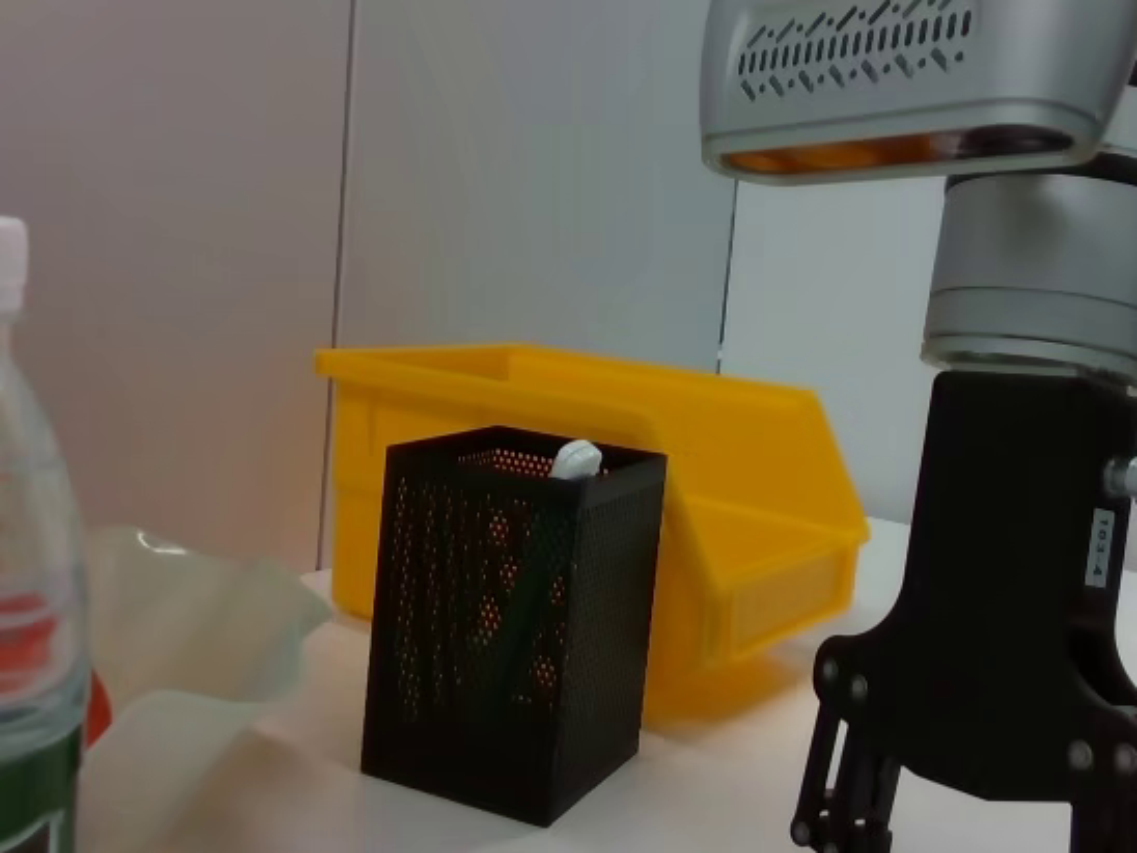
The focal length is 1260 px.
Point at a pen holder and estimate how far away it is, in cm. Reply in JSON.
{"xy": [513, 594], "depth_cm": 39.8}
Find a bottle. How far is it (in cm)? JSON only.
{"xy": [44, 600], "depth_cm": 23.8}
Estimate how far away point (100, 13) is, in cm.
50.9
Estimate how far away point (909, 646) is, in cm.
28.4
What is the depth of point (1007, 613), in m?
0.27
